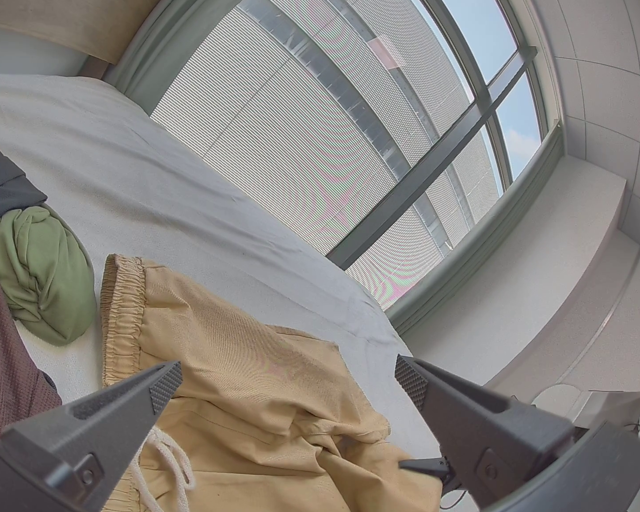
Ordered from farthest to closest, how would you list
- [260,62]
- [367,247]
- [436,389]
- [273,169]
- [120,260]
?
[367,247] → [273,169] → [260,62] → [120,260] → [436,389]

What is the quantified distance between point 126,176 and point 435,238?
1896mm

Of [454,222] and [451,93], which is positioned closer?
[451,93]

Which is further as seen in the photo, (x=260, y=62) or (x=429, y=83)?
(x=429, y=83)

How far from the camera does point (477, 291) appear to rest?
73.17 inches

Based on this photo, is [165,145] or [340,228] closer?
[165,145]

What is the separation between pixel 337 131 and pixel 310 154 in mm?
198

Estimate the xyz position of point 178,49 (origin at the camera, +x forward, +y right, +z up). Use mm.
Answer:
(581, -522, 817)

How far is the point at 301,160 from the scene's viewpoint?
1178mm

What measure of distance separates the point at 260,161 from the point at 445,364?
2.049 metres

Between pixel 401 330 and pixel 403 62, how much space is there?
198.6 centimetres

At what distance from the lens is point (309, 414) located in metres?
0.239

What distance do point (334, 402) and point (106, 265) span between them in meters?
0.332

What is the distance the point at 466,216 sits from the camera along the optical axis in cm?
175.3

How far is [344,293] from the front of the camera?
1011 mm

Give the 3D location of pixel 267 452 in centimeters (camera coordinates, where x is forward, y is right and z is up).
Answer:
(16.8, -4.1, -18.1)

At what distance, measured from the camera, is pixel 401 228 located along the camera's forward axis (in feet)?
5.091

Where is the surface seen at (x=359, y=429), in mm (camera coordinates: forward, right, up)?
(271, 60, -235)

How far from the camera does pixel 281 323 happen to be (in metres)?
0.417

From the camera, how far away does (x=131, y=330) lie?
0.140 m

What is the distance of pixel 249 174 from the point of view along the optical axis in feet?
3.633

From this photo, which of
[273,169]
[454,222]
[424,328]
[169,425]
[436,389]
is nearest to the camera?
[436,389]

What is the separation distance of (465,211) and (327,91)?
1.412 metres
